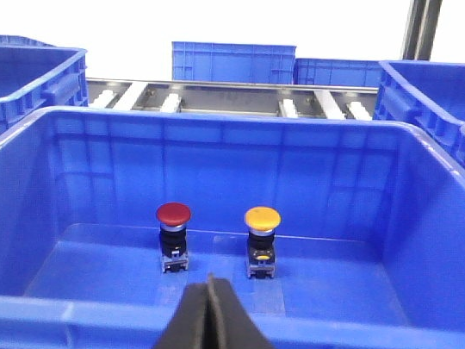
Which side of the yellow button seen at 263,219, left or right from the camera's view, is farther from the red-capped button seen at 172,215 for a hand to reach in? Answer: right
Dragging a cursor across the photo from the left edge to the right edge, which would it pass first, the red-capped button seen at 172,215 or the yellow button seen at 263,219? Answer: the red-capped button
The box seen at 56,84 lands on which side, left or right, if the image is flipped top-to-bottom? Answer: left
